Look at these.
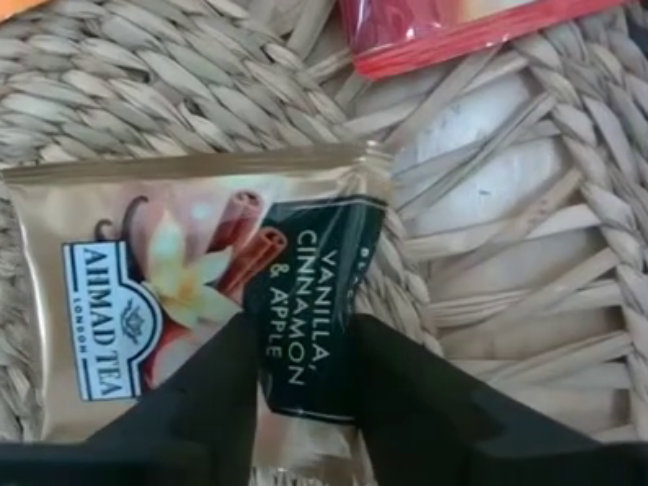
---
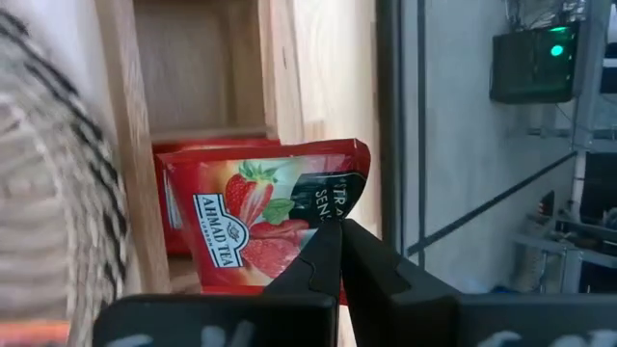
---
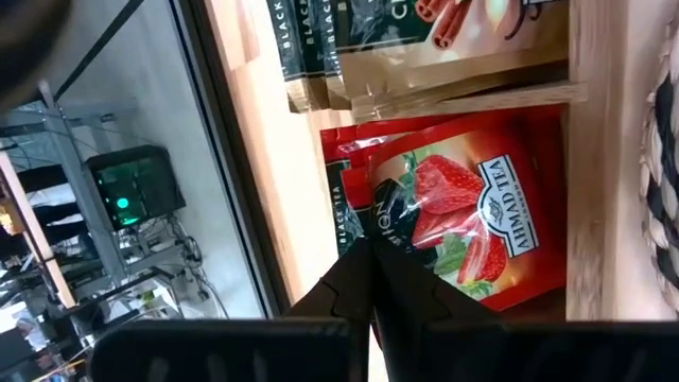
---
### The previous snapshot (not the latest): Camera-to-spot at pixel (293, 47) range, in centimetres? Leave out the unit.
24.1

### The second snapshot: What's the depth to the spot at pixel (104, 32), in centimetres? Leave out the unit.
16.6

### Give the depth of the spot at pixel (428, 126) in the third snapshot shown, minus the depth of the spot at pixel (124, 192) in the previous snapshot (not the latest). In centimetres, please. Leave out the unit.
-7.2

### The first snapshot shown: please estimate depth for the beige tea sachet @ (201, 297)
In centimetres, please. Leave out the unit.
9.7

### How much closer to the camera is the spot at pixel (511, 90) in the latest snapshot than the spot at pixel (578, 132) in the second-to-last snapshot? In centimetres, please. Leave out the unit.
202.4

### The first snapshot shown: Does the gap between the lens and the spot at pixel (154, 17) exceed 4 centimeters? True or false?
true

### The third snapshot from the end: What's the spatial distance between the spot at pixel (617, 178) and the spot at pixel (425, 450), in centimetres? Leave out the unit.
6.4

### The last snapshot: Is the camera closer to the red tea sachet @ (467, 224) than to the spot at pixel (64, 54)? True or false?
true

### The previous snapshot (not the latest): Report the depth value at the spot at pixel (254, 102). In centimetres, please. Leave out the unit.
19.0

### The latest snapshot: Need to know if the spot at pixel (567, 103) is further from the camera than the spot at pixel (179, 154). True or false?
false

